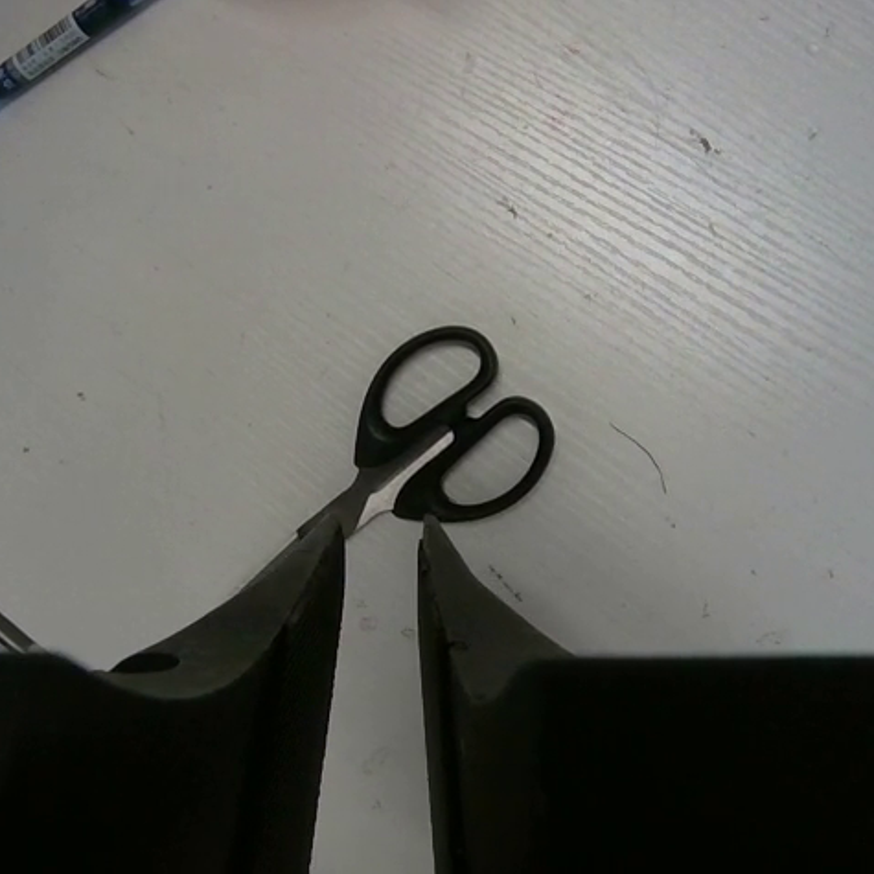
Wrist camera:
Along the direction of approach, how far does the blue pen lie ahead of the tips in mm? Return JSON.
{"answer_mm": 198}
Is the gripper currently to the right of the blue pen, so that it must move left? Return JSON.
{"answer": true}
